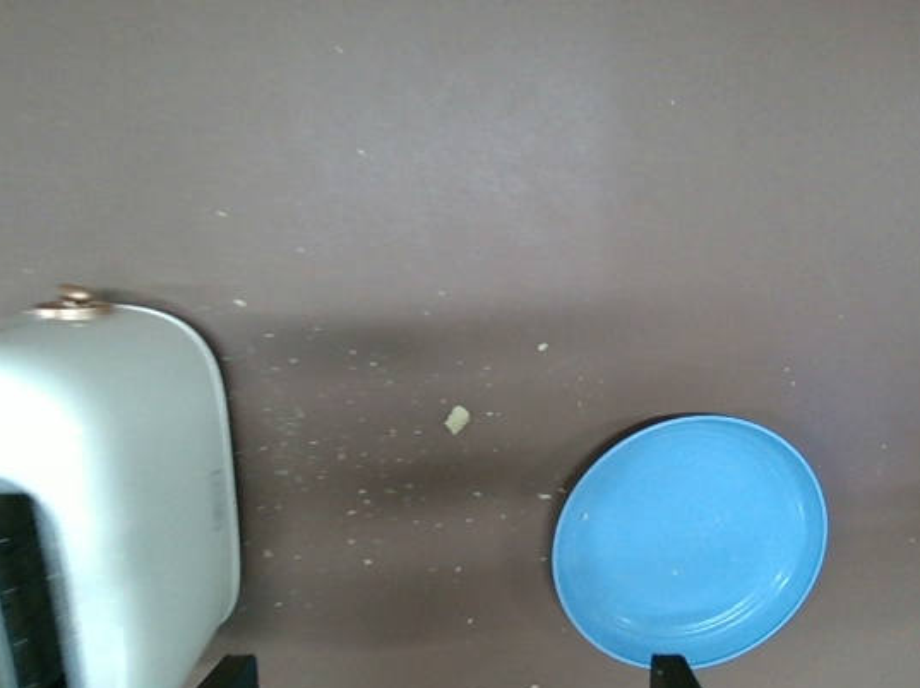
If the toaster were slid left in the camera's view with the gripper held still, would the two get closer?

No

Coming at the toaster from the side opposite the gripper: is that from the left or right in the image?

Left

